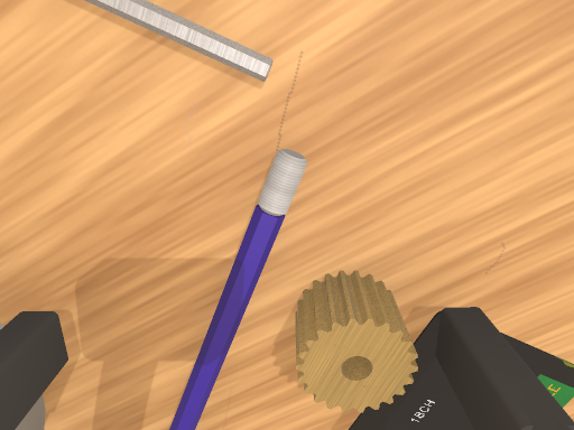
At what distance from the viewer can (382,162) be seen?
0.310ft

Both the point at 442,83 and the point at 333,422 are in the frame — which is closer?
the point at 442,83

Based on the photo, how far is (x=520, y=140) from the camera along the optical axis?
0.092 meters

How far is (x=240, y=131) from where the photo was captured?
3.63 inches

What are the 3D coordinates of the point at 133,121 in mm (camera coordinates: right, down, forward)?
(-35, -21, 92)

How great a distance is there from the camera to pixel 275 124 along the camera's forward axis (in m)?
0.091

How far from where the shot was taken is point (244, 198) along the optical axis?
0.323ft

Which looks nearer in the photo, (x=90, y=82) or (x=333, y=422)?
(x=90, y=82)

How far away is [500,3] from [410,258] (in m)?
0.060

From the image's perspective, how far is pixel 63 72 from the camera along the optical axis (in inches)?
3.45

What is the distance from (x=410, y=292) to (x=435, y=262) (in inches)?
0.43

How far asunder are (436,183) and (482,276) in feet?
0.100

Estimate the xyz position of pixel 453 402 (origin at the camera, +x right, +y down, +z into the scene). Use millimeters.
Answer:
(51, 58, 123)

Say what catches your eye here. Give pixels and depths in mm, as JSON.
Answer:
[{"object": "pencil", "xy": [241, 283], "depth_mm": 100}, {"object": "gear", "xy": [350, 335], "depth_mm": 89}]

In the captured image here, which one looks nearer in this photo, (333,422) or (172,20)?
(172,20)

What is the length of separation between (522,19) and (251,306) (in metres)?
0.093

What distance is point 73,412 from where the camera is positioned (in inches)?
5.00

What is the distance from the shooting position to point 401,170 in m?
0.095
